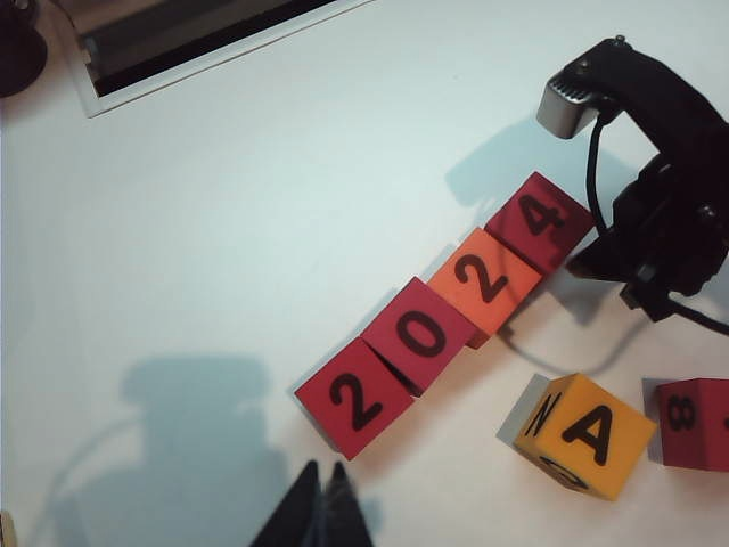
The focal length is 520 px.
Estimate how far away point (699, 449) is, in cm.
29.2
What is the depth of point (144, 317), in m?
0.37
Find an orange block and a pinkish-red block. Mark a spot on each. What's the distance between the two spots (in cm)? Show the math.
Orange block: at (482, 279), depth ≈ 31.4 cm
Pinkish-red block: at (540, 222), depth ≈ 32.0 cm
Offset across the image ≈ 5.1 cm
Depth offset = 32.0 − 31.4 = 0.6 cm
Total distance = √(offset across the image² + depth offset²) = √(5.1² + 0.6²) = 5.1 cm
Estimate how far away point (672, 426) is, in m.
0.32
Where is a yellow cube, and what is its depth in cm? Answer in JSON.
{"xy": [581, 433], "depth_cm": 28.9}
